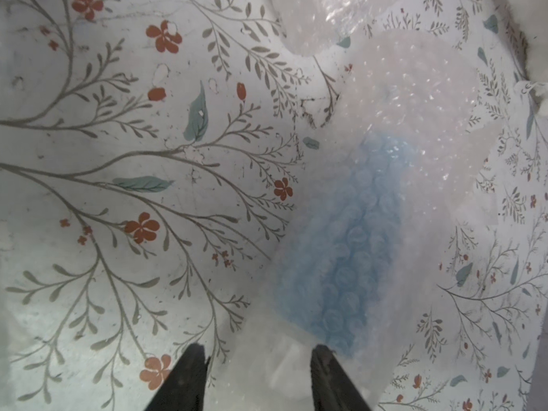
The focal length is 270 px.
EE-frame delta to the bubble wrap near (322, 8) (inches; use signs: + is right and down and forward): +2, -5, +5
